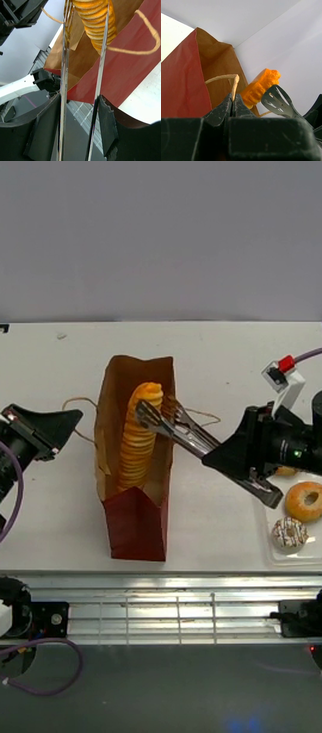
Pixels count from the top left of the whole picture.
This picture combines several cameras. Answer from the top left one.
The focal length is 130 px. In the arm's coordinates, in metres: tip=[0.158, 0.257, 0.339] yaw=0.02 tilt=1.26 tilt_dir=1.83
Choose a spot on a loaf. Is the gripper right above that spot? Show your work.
Loaf: at (95, 20)
Where the gripper would land: (146, 112)
Offset right in the picture ≈ 0.023 m (as if seen from straight overhead; perspective puts the point's pixel left of the landing spot)
Offset up in the picture ≈ 0.095 m
Picture right, in the arm's axes = (cos(yaw), sin(yaw)) = (cos(0.02), sin(0.02)) = (1.000, 0.020)
Picture up, in the arm's axes = (-sin(yaw), cos(yaw)) = (-0.020, 1.000)
Move = offset right × picture right + offset up × picture up = 0.023 × (1.000, 0.020) + 0.095 × (-0.020, 1.000) = (0.021, 0.095) m
New position = tip + move = (0.158, 0.257) + (0.021, 0.095) = (0.179, 0.352) m
Length of the move = √(0.021² + 0.095²) = 0.097 m
Lined up (within 0.02 m)? 0.097 ≥ 0.02, so no
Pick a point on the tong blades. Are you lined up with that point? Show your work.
Tong blades: at (64, 67)
Where the gripper would land: (146, 112)
Offset right in the picture ≈ -0.011 m
Offset up in the picture ≈ 0.034 m
Picture right, in the arm's axes = (cos(yaw), sin(yaw)) = (cos(0.02), sin(0.02)) = (1.000, 0.020)
Picture up, in the arm's axes = (-sin(yaw), cos(yaw)) = (-0.020, 1.000)
Move = offset right × picture right + offset up × picture up = -0.011 × (1.000, 0.020) + 0.034 × (-0.020, 1.000) = (-0.012, 0.034) m
New position = tip + move = (0.158, 0.257) + (-0.012, 0.034) = (0.146, 0.291) m
Length of the move = √((-0.012)² + 0.034²) = 0.036 m
Lined up (within 0.02 m)? 0.036 ≥ 0.02, so no
